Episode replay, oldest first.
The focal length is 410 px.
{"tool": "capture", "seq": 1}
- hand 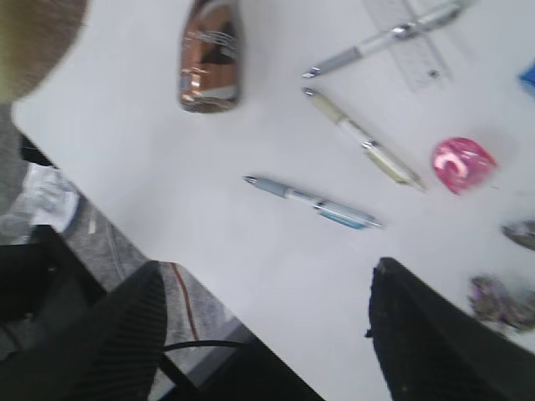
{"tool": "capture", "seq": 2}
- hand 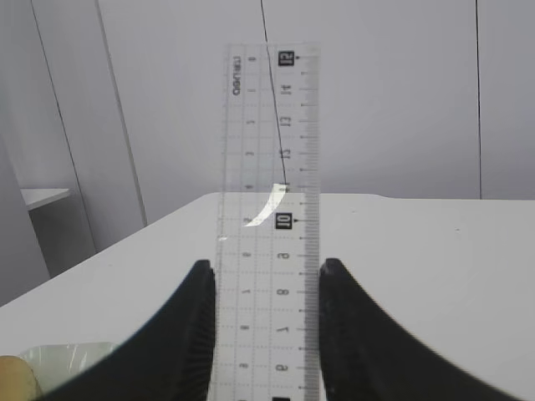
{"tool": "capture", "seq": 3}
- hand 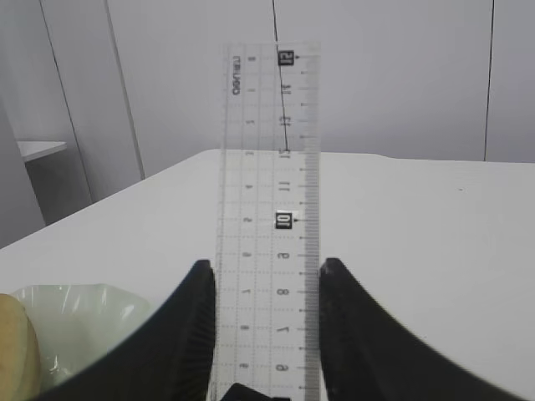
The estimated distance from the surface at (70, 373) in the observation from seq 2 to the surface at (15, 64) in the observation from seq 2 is 126.7 centimetres.
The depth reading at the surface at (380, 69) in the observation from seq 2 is 82.8 centimetres.
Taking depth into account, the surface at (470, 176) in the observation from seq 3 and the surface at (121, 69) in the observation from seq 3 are 89.8 centimetres apart.
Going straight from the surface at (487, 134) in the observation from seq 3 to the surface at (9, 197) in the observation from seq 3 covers 120.4 centimetres.
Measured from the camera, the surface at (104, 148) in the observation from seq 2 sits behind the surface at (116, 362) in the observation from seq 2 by 119.2 centimetres.
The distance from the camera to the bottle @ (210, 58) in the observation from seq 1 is 39.5 centimetres.
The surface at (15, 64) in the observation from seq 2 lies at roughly 131.9 centimetres from the camera.
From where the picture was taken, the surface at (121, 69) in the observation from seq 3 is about 110.4 centimetres away.
